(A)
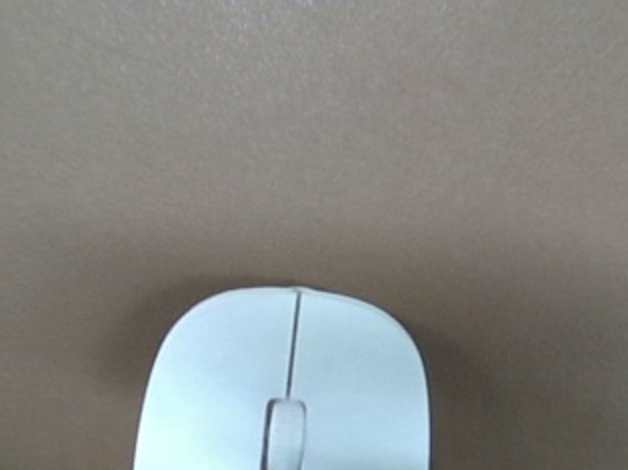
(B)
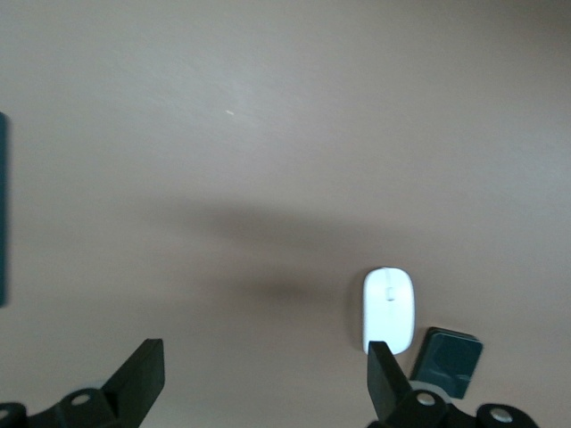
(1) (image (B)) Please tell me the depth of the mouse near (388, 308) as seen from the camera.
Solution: Around 0.399 metres
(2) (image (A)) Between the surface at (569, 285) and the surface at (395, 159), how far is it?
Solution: Around 0.046 metres
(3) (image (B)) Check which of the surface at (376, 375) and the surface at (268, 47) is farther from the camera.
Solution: The surface at (268, 47)
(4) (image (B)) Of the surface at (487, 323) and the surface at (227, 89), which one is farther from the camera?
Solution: The surface at (487, 323)
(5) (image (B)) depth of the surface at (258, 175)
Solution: Around 0.377 metres
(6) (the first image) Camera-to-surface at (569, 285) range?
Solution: Around 0.163 metres
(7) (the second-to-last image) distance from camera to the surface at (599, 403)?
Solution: Around 0.165 metres
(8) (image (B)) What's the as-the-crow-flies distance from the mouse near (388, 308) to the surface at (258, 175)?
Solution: Around 0.214 metres
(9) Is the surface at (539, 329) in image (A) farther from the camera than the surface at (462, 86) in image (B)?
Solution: Nope
